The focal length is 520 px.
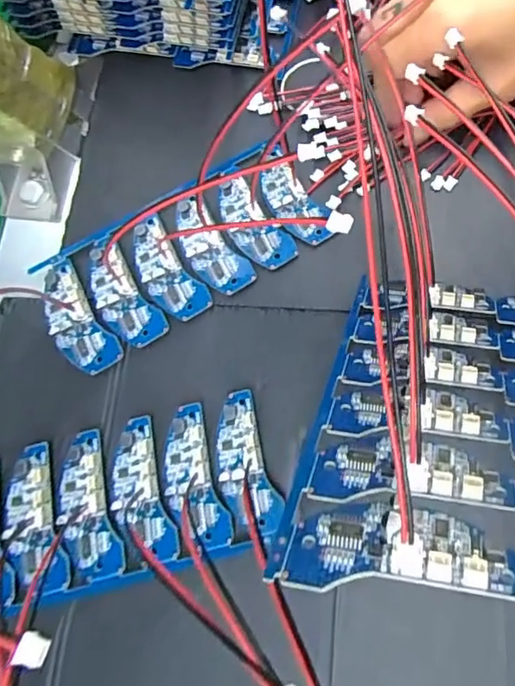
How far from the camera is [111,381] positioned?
1.015 feet

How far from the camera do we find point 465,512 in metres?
0.169

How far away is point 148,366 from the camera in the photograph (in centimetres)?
30.5

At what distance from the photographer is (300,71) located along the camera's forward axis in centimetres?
29.4

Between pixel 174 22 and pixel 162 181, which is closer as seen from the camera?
pixel 174 22

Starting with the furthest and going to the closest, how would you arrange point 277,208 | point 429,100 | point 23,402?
1. point 23,402
2. point 277,208
3. point 429,100

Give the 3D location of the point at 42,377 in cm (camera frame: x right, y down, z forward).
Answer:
(-10.8, 1.1, 31.9)

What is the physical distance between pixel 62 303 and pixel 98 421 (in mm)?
64

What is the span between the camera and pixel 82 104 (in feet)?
1.033

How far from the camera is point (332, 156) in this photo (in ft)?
0.923

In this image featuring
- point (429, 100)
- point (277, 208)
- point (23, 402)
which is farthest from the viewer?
point (23, 402)

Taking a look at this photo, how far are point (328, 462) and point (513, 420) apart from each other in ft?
0.227

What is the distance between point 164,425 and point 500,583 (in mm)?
189

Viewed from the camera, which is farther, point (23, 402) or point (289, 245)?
point (23, 402)

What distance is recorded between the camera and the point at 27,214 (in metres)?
0.331

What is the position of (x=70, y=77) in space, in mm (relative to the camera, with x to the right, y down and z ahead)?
(-110, -156, 302)

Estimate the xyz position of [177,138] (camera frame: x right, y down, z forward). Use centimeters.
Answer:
(-5.1, -12.9, 32.3)

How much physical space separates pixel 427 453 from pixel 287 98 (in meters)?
0.211

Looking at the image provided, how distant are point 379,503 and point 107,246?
0.207 m

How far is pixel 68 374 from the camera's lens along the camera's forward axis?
0.316m

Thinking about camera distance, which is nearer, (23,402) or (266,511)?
(266,511)

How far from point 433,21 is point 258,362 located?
0.194 m

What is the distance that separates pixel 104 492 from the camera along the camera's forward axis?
0.307m
